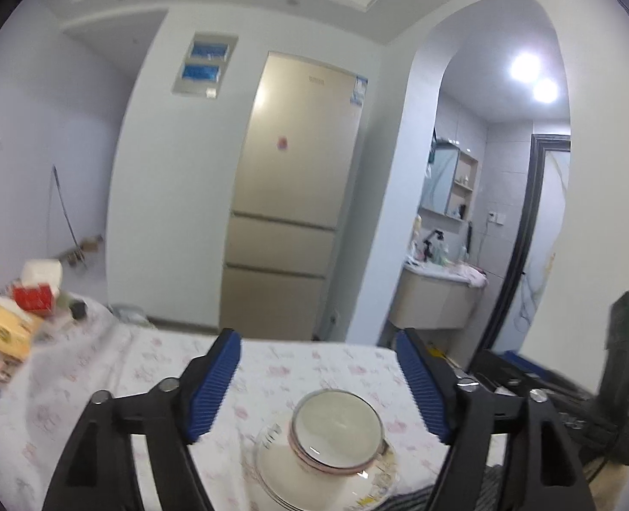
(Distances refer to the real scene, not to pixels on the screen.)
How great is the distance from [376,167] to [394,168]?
0.615 feet

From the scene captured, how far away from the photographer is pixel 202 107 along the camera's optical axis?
1391 mm

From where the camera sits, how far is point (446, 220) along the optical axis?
202.4cm

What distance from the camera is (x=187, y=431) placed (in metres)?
0.061

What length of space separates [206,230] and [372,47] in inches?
72.16

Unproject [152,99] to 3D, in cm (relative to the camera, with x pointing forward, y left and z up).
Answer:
(127.2, 107.0, 103.3)

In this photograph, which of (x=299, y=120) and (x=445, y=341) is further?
(x=445, y=341)

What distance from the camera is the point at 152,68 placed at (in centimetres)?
119.4

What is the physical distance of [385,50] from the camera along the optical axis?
5.026 feet

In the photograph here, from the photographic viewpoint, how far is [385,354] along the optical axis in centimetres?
70.2

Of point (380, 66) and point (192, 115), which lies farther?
point (380, 66)

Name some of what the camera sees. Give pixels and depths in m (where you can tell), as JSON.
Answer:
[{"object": "beige fridge", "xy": [293, 204], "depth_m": 1.209}, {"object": "table", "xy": [83, 393]}, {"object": "washbasin", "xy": [439, 294], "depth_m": 1.657}]

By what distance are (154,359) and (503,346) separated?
2.261 meters

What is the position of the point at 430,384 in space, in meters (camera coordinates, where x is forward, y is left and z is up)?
(0.081, -0.042, -0.047)

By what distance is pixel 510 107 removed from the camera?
1.489 meters

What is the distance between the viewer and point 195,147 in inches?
57.37

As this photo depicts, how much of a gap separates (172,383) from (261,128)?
1191 millimetres

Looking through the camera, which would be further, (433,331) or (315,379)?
(433,331)
